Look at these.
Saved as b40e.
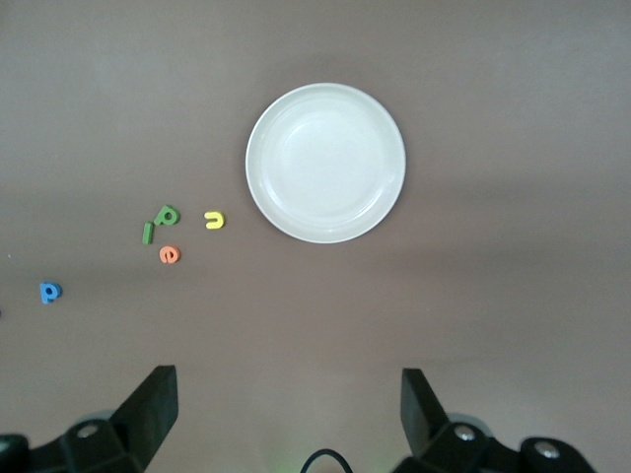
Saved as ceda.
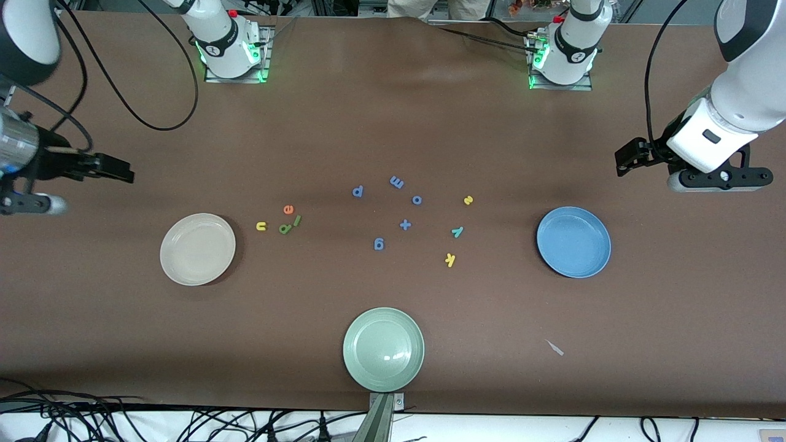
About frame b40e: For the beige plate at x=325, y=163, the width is 19.9 centimetres.
